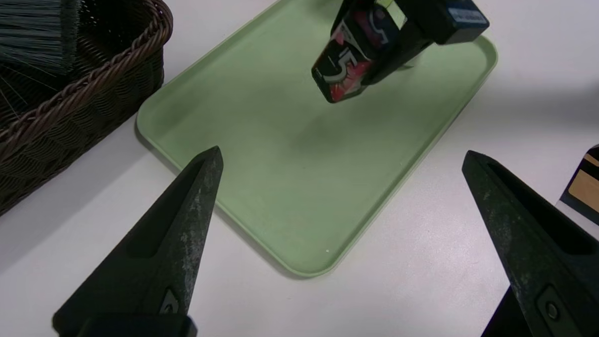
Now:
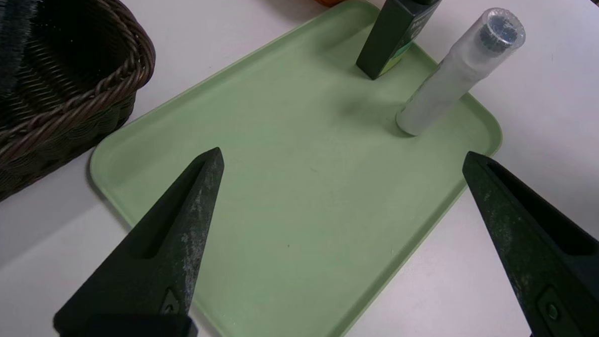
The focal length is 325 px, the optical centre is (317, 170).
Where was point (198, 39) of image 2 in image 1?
[209, 15]
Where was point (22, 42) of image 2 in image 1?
[76, 27]
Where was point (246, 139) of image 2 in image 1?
[259, 88]
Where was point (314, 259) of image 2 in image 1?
[328, 177]
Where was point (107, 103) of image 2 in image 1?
[141, 56]
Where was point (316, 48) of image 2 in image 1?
[312, 6]
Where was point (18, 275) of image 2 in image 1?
[98, 209]
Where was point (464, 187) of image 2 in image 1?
[463, 103]
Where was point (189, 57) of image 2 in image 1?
[204, 31]
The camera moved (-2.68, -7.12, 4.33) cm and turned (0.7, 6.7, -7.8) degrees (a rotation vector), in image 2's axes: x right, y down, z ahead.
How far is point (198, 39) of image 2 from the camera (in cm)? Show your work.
Match in image 1: (209, 15)
Lens distortion: small
Without the rotation = (209, 15) rotated by (-0.7, -6.7, 7.8) degrees = (189, -3)
Disparity in y = -3 − 39 = -42 px
Pixels from centre = -3 − 170 = -173 px
Depth = (focal length × move down − pixels from centre × move ahead) ÷ disparity = (325 × (-7.12) − (-173) × 4.33) ÷ (-42) = (-2314 − (-749.09)) ÷ (-42) = -1564.91 ÷ (-42) = 37.3 cm
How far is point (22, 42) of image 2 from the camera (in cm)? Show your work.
Match in image 1: (76, 27)
Lens distortion: small
Without the rotation = (76, 27) rotated by (-0.7, -6.7, 7.8) degrees = (38, -19)
Disparity in y = -19 − 42 = -61 px
Pixels from centre = -19 − 170 = -189 px
Depth = (focal length × move down − pixels from centre × move ahead) ÷ disparity = (325 × (-7.12) − (-189) × 4.33) ÷ (-61) = (-2314 − (-818.37)) ÷ (-61) = -1495.63 ÷ (-61) = 24.5 cm
